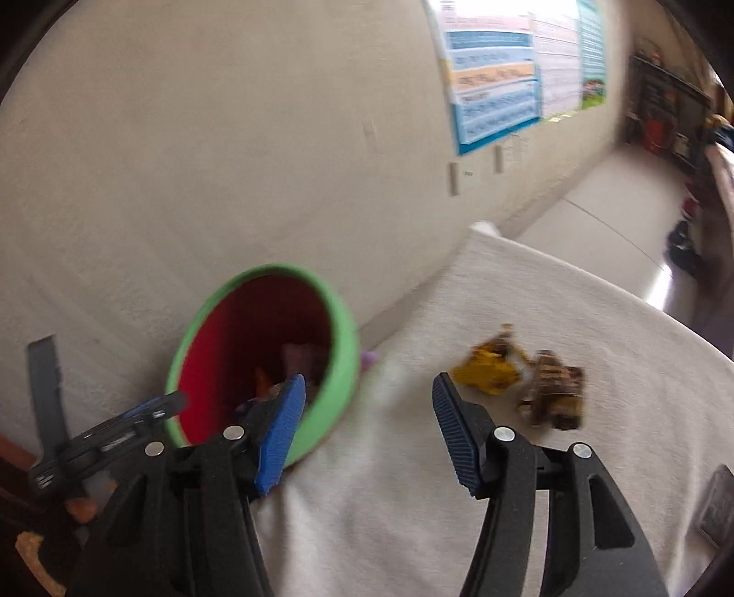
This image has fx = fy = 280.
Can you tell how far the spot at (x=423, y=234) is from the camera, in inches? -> 24.7 inches
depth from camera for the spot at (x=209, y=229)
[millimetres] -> 362 millimetres
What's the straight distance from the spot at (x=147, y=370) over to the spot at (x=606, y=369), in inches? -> 27.7 inches
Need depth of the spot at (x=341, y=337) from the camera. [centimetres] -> 24.7 centimetres
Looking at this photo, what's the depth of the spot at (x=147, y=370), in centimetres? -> 42.9 centimetres
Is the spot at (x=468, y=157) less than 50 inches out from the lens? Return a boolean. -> True
